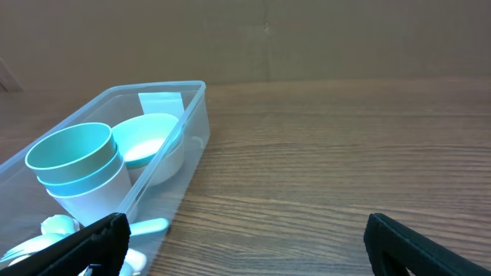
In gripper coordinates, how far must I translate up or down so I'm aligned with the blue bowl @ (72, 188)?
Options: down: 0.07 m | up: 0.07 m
down: 0.07 m
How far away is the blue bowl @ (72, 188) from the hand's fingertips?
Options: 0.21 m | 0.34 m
0.21 m
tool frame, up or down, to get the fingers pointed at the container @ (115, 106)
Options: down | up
down
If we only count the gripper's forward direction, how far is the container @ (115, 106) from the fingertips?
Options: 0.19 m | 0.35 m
0.35 m
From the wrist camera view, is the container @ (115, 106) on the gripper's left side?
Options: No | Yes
Yes
